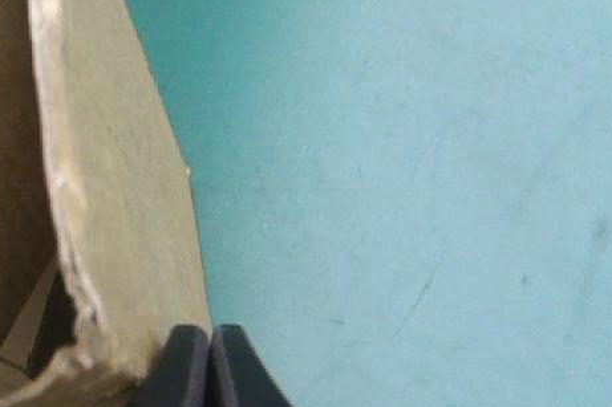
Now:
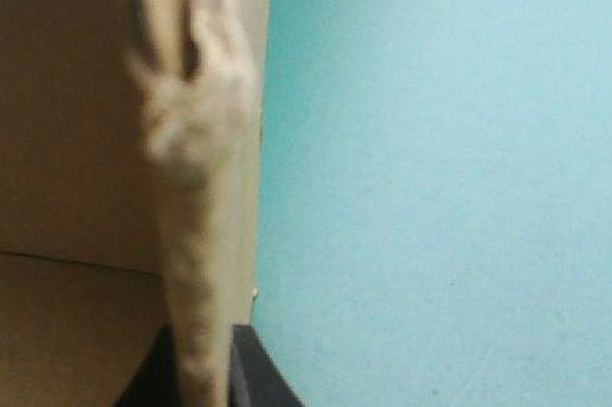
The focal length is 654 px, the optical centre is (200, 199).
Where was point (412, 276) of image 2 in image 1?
[360, 2]
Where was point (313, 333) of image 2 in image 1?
[287, 43]
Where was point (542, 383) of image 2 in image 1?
[446, 63]
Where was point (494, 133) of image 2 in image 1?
out of view
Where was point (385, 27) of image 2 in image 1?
out of view
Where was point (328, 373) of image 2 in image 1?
[297, 67]
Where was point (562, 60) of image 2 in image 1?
out of view
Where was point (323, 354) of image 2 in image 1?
[293, 56]
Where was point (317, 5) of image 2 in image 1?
out of view
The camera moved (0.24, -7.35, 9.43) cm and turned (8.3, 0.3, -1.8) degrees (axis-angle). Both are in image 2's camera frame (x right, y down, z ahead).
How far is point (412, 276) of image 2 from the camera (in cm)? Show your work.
In image 1: (360, 2)
Lens distortion: small
Without the rotation = (360, 2) rotated by (-8.3, -0.3, 1.8) degrees = (356, 107)
Disparity in y = 107 - 276 = -169 px
Pixels from centre = 107 - 199 = -92 px
Depth = (focal length × move down - pixels from centre × move ahead) / disparity = (654 × (-7.35) - (-92) × 9.43) / (-169) = (-4806.9 - (-867.56)) / (-169) = -3939.34 / (-169) = 23.3 cm
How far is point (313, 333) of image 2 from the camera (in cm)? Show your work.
In image 1: (287, 43)
Lens distortion: small
Without the rotation = (287, 43) rotated by (-8.3, -0.3, 1.8) degrees = (285, 143)
Disparity in y = 143 - 333 = -190 px
Pixels from centre = 143 - 199 = -56 px
Depth = (focal length × move down - pixels from centre × move ahead) / disparity = (654 × (-7.35) - (-56) × 9.43) / (-190) = (-4806.9 - (-528.08)) / (-190) = -4278.82 / (-190) = 22.5 cm
